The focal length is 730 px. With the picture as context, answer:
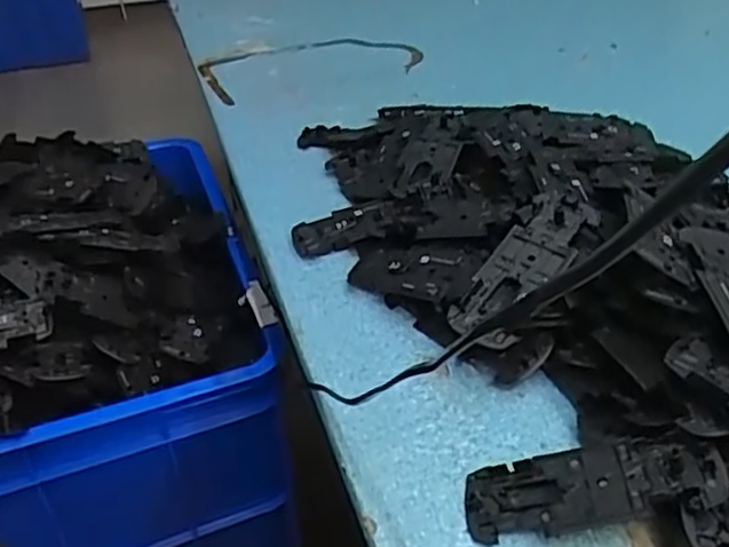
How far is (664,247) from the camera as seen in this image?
1.359 feet

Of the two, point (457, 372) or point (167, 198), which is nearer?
point (457, 372)

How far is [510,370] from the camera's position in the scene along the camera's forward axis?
0.449m

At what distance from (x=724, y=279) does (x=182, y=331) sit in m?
0.485

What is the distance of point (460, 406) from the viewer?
43.9cm

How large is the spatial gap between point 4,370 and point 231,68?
0.449 metres

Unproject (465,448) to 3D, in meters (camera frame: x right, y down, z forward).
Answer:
(0.057, 0.098, 0.416)

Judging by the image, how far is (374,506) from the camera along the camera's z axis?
1.275ft

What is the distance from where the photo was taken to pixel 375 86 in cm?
93.2

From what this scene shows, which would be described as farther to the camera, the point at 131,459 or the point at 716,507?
the point at 131,459

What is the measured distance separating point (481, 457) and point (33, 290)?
0.443m

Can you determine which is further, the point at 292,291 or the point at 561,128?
the point at 561,128

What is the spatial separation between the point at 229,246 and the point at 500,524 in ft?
1.694

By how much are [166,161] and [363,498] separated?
2.450ft

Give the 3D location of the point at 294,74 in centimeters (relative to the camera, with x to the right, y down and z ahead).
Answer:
(-8.9, -25.4, 91.4)

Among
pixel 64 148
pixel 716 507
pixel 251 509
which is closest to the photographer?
pixel 716 507

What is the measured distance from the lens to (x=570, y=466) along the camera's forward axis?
38.1 cm

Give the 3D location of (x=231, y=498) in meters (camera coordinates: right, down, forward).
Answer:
(-0.131, 0.222, 0.739)

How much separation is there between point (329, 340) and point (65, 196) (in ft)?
1.347

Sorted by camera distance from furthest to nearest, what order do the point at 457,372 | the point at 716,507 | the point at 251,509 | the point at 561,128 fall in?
the point at 251,509 > the point at 561,128 > the point at 457,372 > the point at 716,507

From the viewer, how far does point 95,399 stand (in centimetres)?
61.8

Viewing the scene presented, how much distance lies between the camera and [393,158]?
2.062 ft

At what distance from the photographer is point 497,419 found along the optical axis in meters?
0.430
